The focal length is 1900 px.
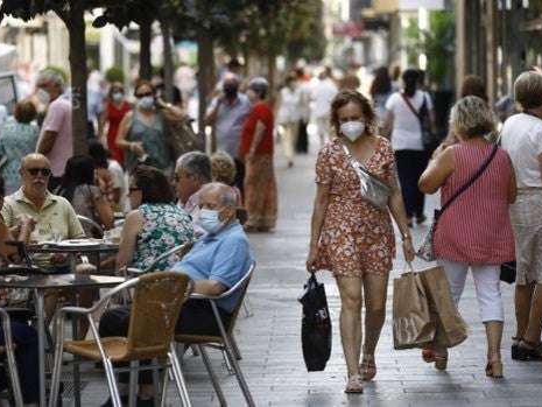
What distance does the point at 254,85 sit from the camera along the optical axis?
2172cm

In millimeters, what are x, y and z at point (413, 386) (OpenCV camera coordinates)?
(798, 1027, 10703)

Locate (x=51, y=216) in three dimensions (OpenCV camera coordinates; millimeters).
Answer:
(-1382, 81, 11986)

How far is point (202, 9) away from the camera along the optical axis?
83.1 feet

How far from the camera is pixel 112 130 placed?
79.0ft

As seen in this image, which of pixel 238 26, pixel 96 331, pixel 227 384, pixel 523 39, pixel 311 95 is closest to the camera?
pixel 96 331

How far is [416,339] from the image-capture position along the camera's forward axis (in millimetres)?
10680

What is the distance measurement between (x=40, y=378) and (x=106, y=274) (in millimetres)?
3659

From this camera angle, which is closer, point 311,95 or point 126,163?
point 126,163

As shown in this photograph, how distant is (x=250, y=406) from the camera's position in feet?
31.8

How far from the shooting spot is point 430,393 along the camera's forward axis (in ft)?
34.3

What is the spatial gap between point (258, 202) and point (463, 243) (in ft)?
34.7

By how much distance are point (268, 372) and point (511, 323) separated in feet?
8.55

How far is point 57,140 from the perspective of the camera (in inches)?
677

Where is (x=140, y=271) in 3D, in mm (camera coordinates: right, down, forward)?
(-707, 366, 10302)

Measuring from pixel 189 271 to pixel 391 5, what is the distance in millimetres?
39401

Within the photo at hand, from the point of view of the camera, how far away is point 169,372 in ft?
36.0

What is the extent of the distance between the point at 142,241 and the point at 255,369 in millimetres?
1218

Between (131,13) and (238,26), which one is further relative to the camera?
(238,26)

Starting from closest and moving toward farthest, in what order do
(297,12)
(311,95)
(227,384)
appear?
(227,384) < (311,95) < (297,12)

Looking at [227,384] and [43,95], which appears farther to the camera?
[43,95]

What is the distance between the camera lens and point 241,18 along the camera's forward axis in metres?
29.9

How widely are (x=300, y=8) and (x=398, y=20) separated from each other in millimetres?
10165
